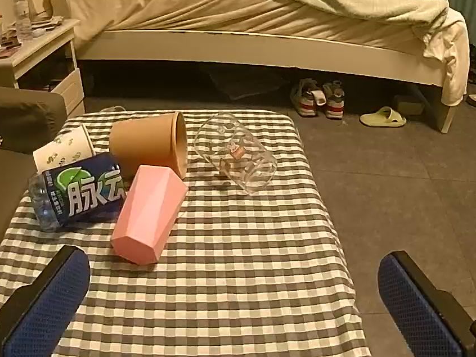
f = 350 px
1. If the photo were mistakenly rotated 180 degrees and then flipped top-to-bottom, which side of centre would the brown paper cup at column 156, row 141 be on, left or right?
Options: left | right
right
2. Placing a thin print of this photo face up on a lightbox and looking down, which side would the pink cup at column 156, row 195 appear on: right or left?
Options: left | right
left
